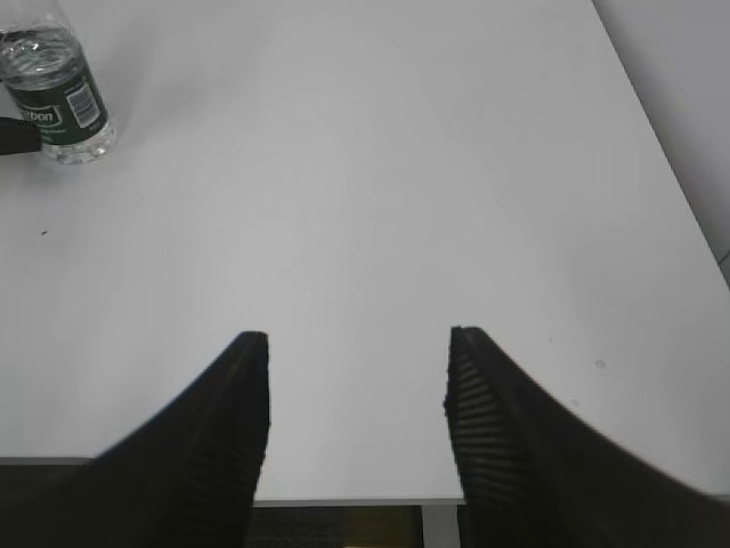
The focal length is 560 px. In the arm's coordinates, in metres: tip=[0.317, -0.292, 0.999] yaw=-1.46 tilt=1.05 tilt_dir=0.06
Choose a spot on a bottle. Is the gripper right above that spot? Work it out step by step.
Bottle: at (57, 98)
Going straight down, the gripper lands: below the image
Gap right in the image ≈ -0.211 m
Gap up in the image ≈ 0.301 m
Image right, in the arm's axes = (cos(yaw), sin(yaw)) = (cos(-1.46), sin(-1.46)) = (0.111, -0.994)
Image up, in the arm's axes = (-sin(yaw), cos(yaw)) = (0.994, 0.111)
Move = gap right · image right + gap up · image up = -0.211 · (0.111, -0.994) + 0.301 · (0.994, 0.111) = (0.276, 0.243) m
Target = tip + move = (0.317, -0.292) + (0.276, 0.243) = (0.593, -0.049) m
Length of the move = √(0.276² + 0.243²) = 0.368 m
Lined up (within 0.02 m)? 0.368 ≥ 0.02, so no
